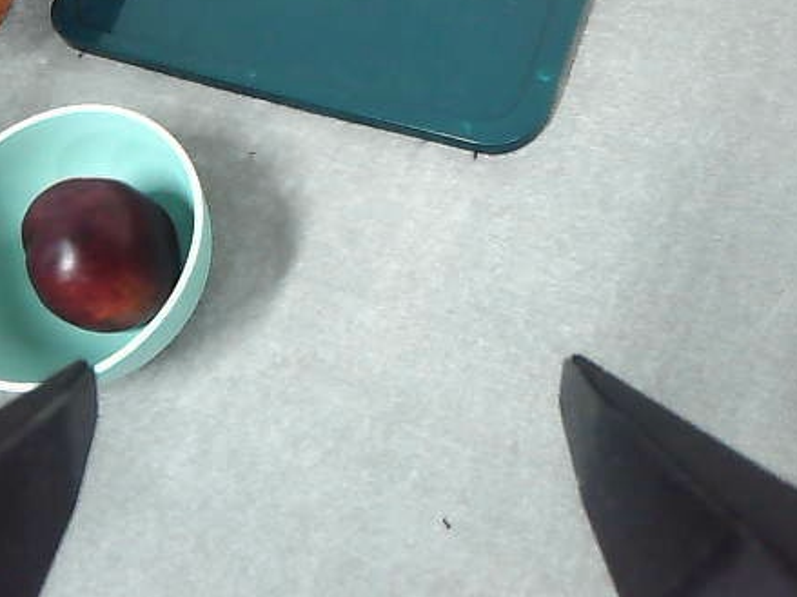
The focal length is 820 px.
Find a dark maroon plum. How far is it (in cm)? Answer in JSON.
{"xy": [102, 253], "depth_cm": 31.5}
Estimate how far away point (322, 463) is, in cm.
31.8
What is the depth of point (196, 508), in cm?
32.1
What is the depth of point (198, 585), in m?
0.309
